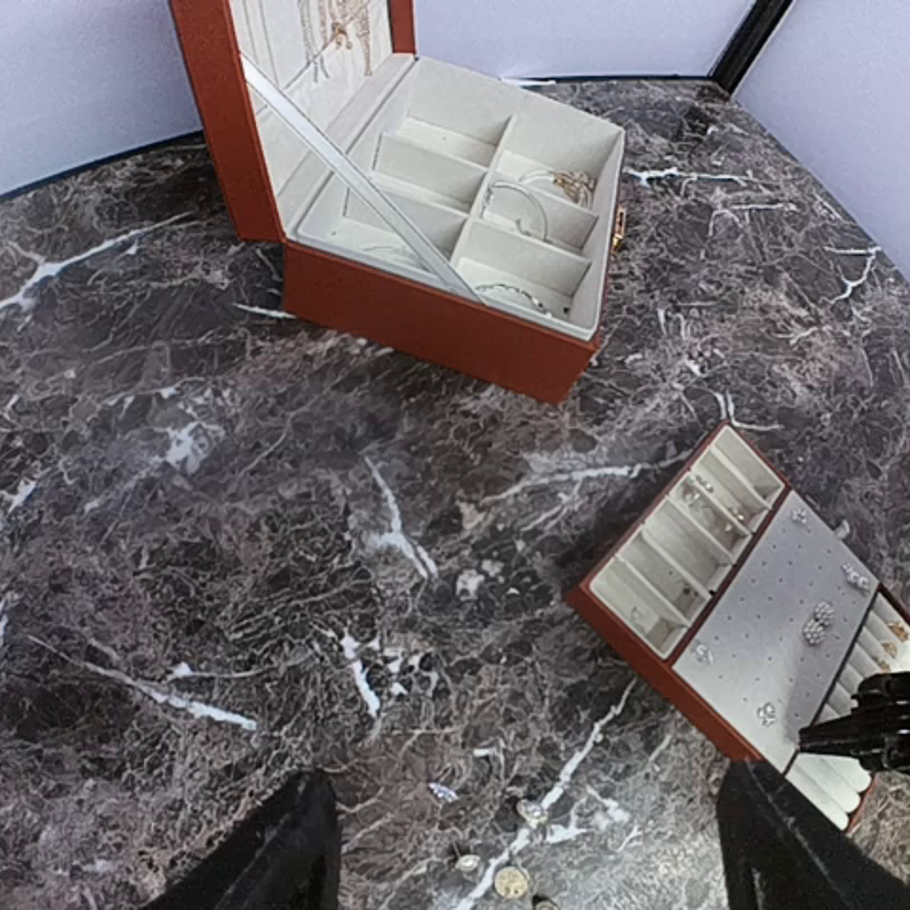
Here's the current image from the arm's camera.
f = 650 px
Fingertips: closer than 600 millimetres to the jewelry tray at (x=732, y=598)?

Yes

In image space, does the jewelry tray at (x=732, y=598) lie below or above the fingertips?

Above

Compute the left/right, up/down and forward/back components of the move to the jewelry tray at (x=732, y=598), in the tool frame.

Right by 112 millimetres, down by 116 millimetres, forward by 210 millimetres

